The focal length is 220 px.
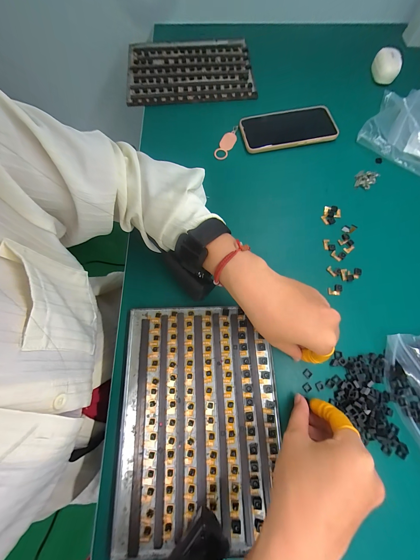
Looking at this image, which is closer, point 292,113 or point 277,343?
point 277,343

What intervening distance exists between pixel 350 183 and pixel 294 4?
0.431 m

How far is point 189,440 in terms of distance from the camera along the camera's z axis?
0.825 feet

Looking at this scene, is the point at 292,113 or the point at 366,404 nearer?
the point at 366,404

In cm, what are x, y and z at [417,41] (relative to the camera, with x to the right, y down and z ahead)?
(45.4, -52.0, 48.4)

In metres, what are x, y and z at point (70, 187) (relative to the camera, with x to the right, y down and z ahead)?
(-0.125, -0.083, 0.199)

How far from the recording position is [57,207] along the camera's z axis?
0.702ft

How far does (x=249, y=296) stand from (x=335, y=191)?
0.881ft

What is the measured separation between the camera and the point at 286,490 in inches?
6.80

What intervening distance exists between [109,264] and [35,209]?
39.7 cm

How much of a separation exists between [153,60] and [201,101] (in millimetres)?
148

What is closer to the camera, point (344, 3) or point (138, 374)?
point (138, 374)

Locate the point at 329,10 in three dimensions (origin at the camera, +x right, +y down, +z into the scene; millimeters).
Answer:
(296, -668, 549)

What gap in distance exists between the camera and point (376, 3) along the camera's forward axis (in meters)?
0.586

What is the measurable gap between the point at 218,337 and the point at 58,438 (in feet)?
0.590

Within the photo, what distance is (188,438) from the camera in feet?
0.827

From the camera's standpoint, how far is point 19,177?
0.177 m

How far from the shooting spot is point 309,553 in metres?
0.147

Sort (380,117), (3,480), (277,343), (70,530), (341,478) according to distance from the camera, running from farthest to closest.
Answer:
1. (70,530)
2. (380,117)
3. (277,343)
4. (341,478)
5. (3,480)

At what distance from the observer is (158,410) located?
0.262 meters

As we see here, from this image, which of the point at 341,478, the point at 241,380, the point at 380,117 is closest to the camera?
the point at 341,478

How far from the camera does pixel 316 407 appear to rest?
243mm

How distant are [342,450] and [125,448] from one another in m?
0.219
